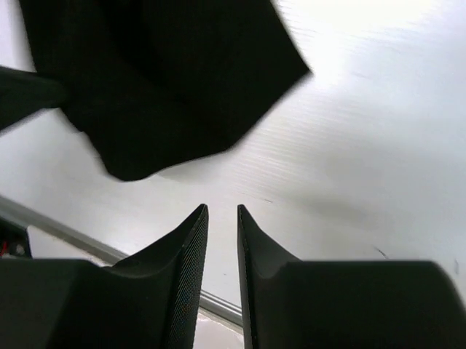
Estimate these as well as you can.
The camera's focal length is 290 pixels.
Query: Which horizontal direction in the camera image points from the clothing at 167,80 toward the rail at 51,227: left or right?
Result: left
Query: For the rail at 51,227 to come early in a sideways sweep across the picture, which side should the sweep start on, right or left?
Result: left
